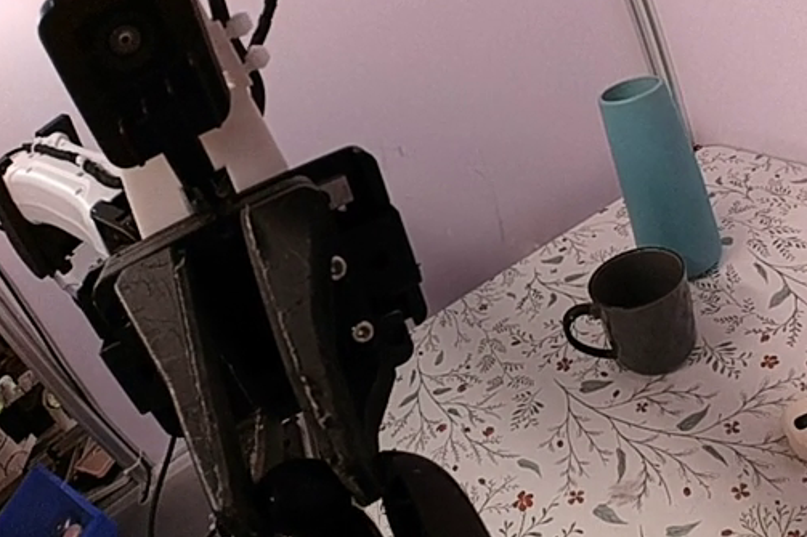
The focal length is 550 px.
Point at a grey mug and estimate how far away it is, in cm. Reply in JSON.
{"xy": [656, 276], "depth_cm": 49.6}
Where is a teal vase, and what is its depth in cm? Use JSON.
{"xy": [652, 154], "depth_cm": 49.7}
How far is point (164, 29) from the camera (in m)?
0.096
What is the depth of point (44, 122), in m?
0.505
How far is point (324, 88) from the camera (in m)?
0.643
